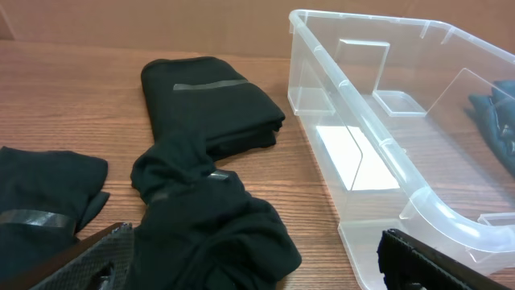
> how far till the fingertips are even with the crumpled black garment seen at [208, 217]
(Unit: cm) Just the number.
8.4
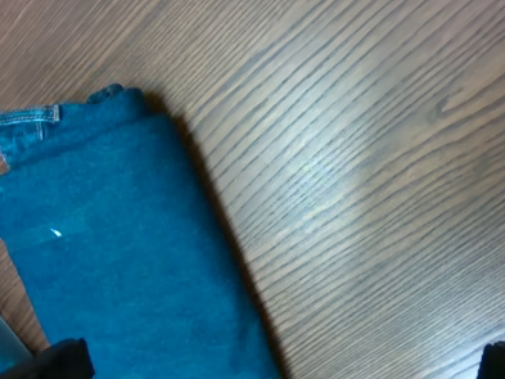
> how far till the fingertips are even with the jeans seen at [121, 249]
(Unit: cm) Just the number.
20.7
